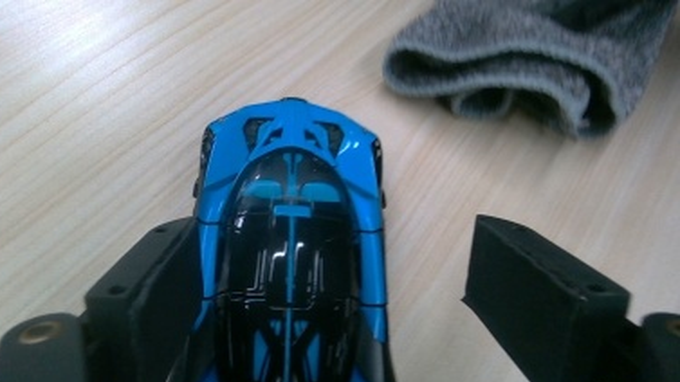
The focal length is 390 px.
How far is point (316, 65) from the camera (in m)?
0.193
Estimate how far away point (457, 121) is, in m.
0.185
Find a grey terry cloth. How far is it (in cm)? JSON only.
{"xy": [554, 58], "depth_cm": 15.4}
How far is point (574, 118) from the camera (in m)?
0.167
